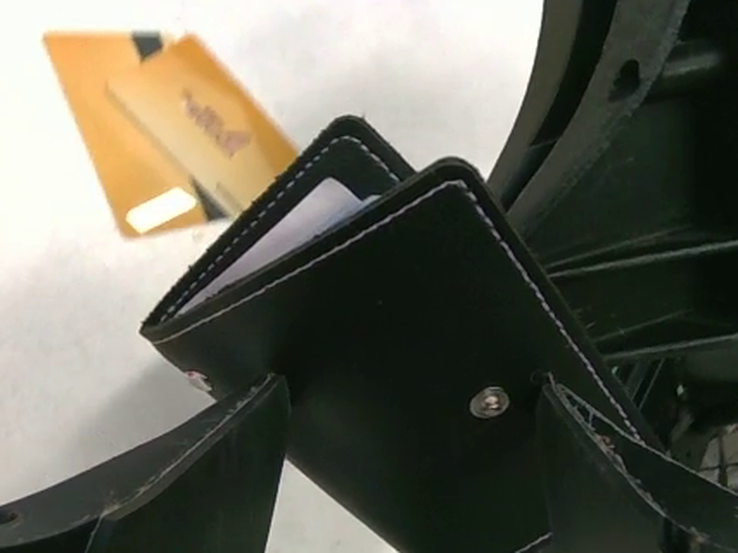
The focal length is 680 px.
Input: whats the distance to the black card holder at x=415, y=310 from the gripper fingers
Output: About 1.1 in
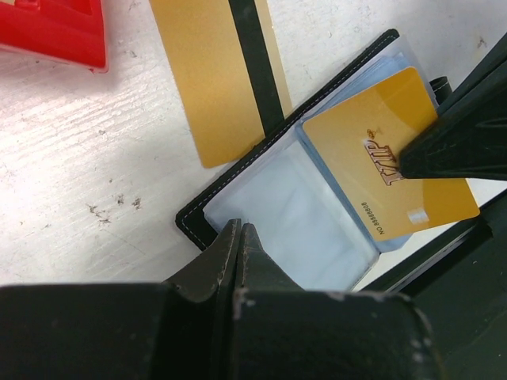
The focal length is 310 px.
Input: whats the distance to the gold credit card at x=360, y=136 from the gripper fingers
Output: About 2.8 in
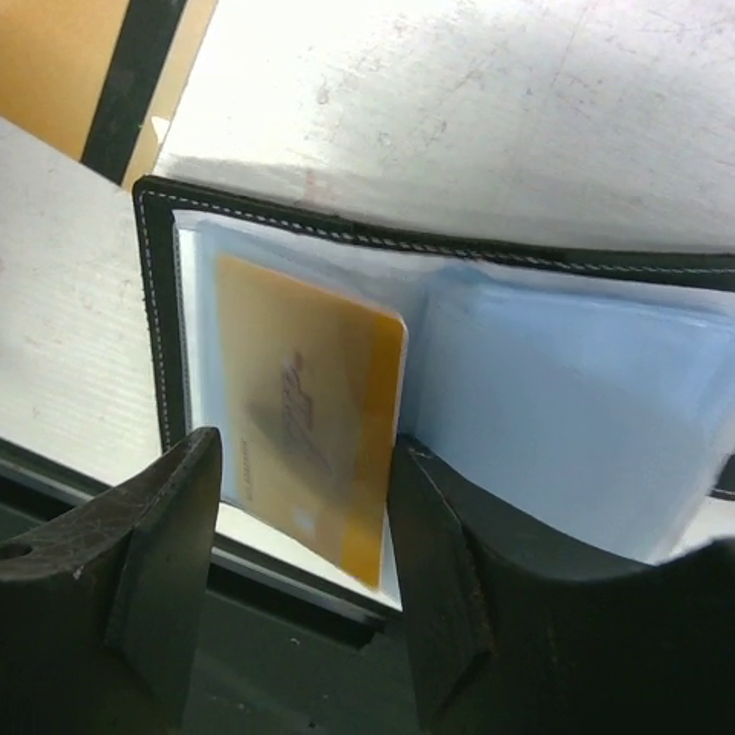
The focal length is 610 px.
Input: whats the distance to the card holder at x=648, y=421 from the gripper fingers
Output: About 3.4 in
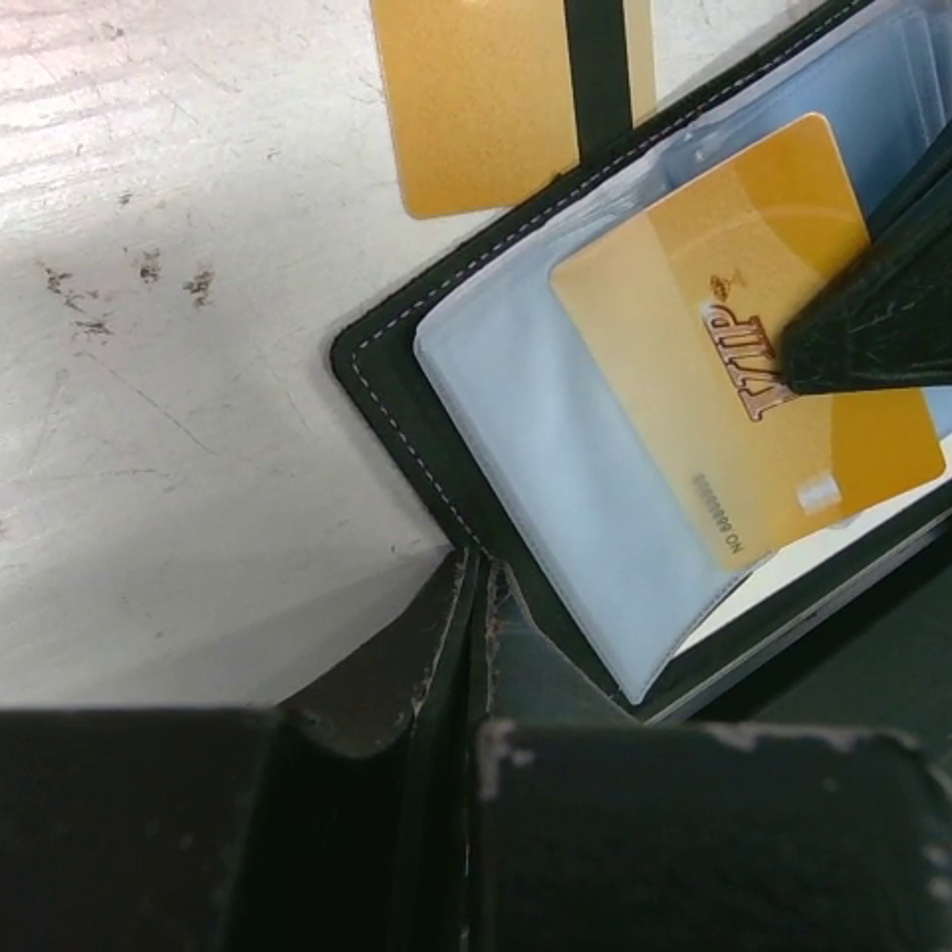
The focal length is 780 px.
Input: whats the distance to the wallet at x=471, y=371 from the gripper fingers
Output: About 1.5 in
